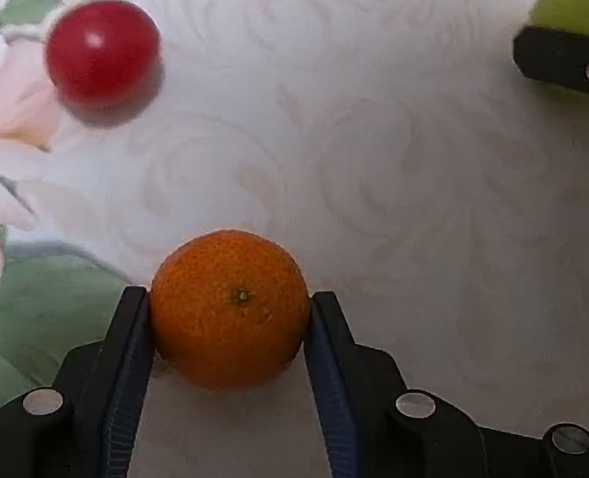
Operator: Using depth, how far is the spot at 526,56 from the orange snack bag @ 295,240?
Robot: can't see any orange snack bag
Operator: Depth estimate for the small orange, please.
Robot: around 4.0 inches
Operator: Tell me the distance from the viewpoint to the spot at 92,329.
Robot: around 5.1 inches
